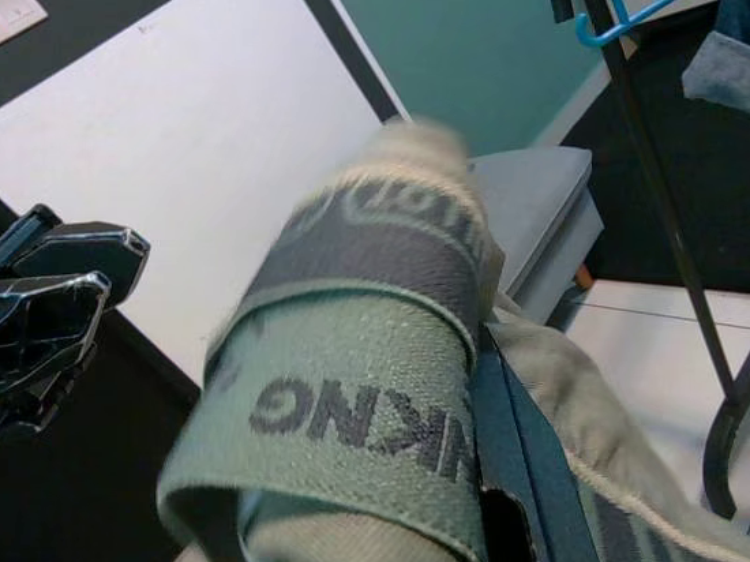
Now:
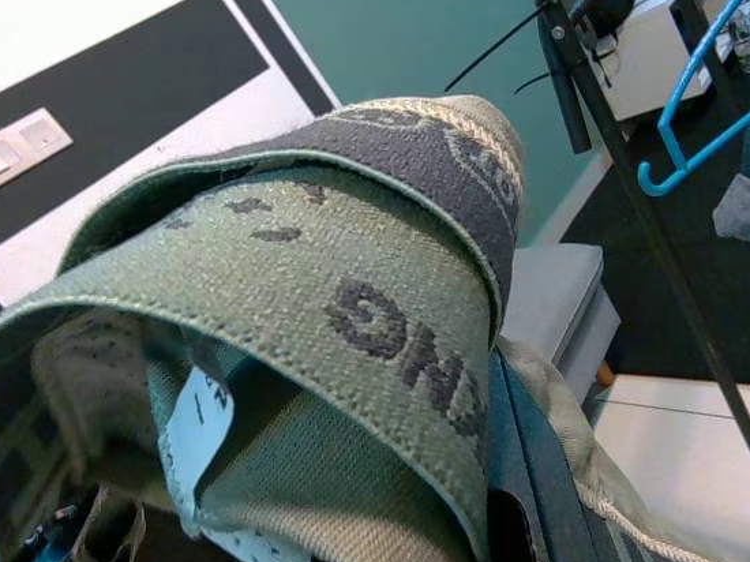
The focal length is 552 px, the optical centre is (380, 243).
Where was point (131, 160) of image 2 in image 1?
[111, 40]
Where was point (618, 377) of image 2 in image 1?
[596, 282]
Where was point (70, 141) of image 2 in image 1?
[44, 14]
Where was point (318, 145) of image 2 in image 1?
moved
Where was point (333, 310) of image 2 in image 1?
moved
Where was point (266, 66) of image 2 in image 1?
out of view
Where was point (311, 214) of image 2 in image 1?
moved
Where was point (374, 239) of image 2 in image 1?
moved
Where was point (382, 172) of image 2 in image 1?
moved
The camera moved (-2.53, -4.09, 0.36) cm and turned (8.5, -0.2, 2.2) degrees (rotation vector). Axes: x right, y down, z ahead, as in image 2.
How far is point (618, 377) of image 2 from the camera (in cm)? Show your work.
In image 1: (596, 282)
Lens distortion: small
With the camera's turn undone = (596, 282) rotated by (-8.5, 0.2, -2.2) degrees = (606, 357)
Shift in y = 357 - 377 = -20 px
Pixels from centre = 357 - 243 = 114 px
Depth = (focal length * move down - pixels from centre * move ahead) / shift = (552 * (-4.09) - 114 * 0.36) / (-20) = (-2257.68 - 41.04) / (-20) = -2298.72 / (-20) = 114.9 cm
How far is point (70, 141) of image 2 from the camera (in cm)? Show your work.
In image 1: (44, 14)
Lens distortion: small
With the camera's turn undone = (44, 14) rotated by (-8.5, 0.2, -2.2) degrees = (55, 118)
Shift in y = 118 - 141 = -23 px
Pixels from centre = 118 - 243 = -125 px
Depth = (focal length * move down - pixels from centre * move ahead) / shift = (552 * (-4.09) - (-125) * 0.36) / (-23) = (-2257.68 - (-45)) / (-23) = -2212.68 / (-23) = 96.2 cm
